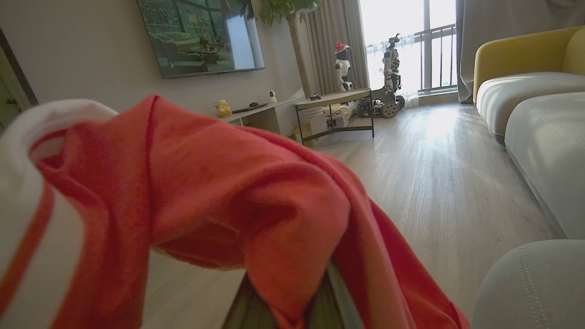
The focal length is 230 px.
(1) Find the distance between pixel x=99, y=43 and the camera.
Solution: That's 53.9 in.
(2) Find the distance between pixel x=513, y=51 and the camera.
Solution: That's 77.4 in.
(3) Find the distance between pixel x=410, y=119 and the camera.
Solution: That's 105.3 in.
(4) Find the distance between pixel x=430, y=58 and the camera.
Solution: That's 126.3 in.
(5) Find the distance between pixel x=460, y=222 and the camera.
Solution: That's 35.3 in.
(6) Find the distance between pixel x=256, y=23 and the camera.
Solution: That's 99.6 in.
